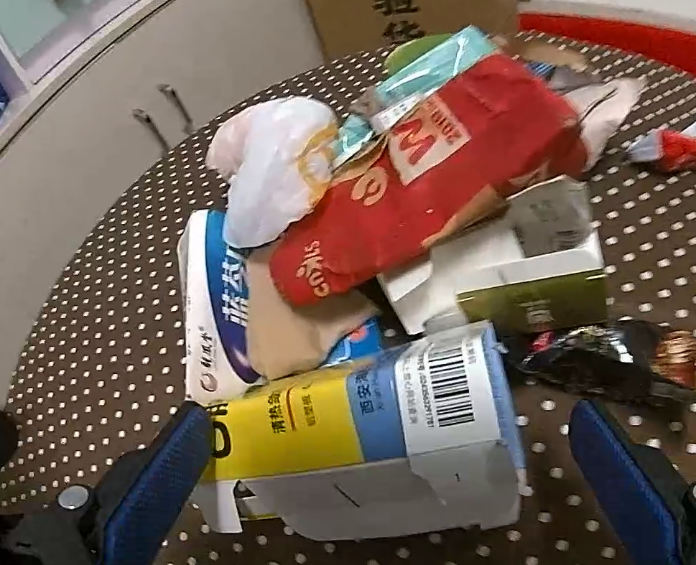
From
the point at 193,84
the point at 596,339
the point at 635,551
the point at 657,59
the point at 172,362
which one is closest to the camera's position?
the point at 635,551

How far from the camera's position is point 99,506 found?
0.232ft

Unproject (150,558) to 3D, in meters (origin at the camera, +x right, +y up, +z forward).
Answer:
(-0.044, -0.059, 0.075)

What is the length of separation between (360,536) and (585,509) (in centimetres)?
7.6

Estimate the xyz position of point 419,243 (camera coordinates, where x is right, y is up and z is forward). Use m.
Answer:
(0.021, 0.012, 0.130)

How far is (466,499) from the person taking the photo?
4.04 inches

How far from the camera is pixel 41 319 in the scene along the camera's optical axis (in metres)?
0.273

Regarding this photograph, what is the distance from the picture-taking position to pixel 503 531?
0.125 meters

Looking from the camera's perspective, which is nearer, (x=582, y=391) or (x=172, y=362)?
(x=582, y=391)

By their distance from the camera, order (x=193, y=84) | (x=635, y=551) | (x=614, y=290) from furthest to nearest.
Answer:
(x=193, y=84) > (x=614, y=290) > (x=635, y=551)

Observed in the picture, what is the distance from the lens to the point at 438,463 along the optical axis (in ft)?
0.314

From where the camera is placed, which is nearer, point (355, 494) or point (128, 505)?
point (128, 505)

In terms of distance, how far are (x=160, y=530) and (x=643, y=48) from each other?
1.413 meters

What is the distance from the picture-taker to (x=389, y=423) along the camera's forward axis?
9.9 centimetres

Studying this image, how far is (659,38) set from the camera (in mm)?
869

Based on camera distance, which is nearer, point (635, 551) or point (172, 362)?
point (635, 551)

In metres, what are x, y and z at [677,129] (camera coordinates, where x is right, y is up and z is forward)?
(0.193, 0.092, 0.197)

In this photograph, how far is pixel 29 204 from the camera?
502mm

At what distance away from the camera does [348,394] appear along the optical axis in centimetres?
10.6

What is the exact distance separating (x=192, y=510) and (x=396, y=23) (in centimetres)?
101.5

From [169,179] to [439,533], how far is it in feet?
0.964

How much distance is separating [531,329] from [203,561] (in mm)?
158

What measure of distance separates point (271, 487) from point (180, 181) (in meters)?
0.252
